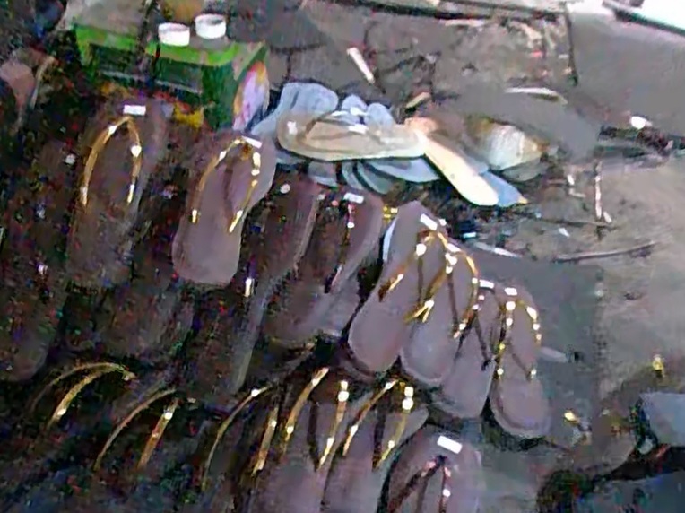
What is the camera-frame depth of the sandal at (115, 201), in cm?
71.1
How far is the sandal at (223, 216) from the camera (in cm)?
69.1
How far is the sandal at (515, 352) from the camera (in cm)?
77.2
